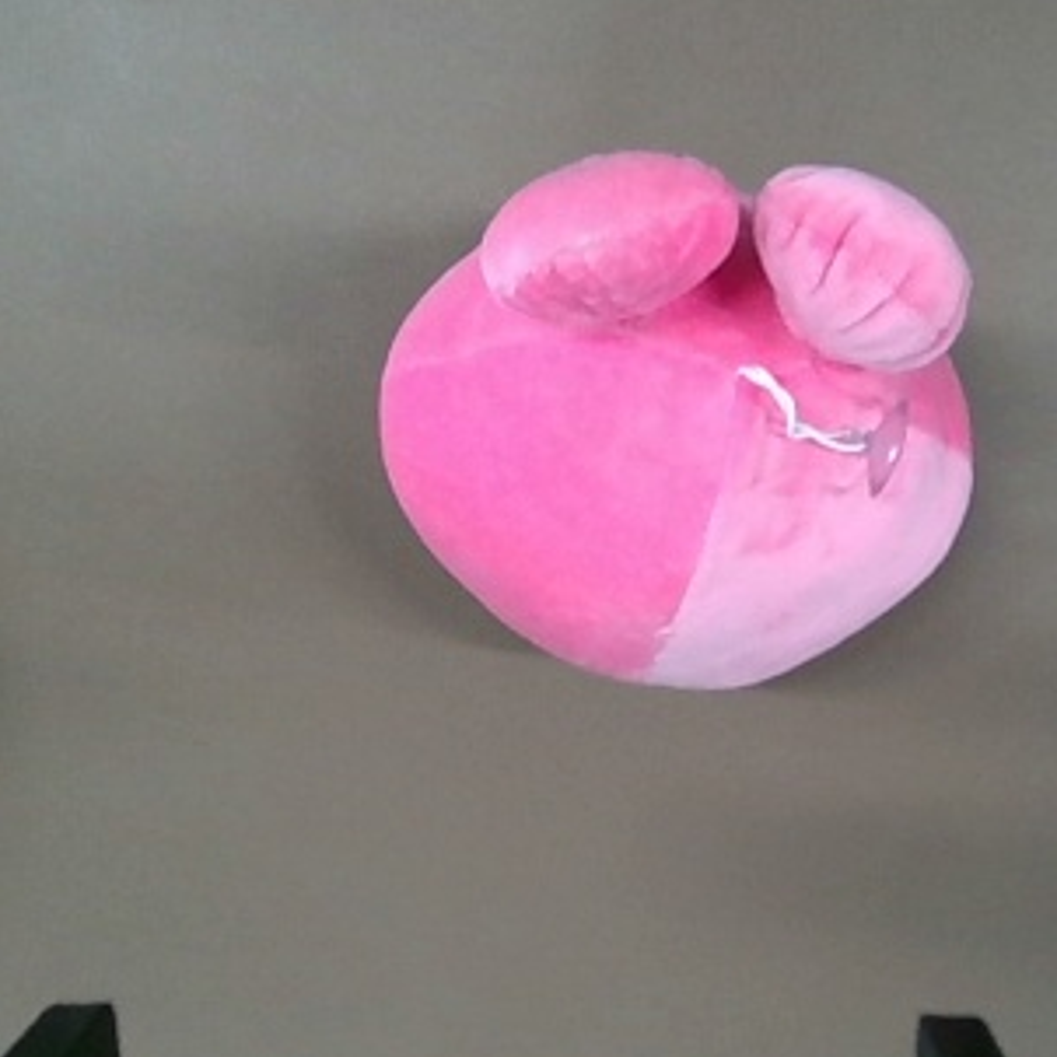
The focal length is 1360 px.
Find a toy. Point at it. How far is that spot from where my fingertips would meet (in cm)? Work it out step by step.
Where the fingertips would meet: pixel (532, 1048), depth ≈ 16.4 cm
Toy: pixel (677, 418), depth ≈ 35.2 cm
Ahead = object depth - fingertip depth = 35.2 - 16.4 = 18.8 cm
Right of the fingertips ≈ 2.5 cm
Down from the fingertips ≈ -9.5 cm
Straight-line distance = sqrt(ahead^2 + right^2 + down^2) = sqrt(18.8^2 + 2.5^2 + (-9.5)^2) = 21.2 cm
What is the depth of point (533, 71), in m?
0.473
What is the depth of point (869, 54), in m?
0.470
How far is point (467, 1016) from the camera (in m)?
0.542
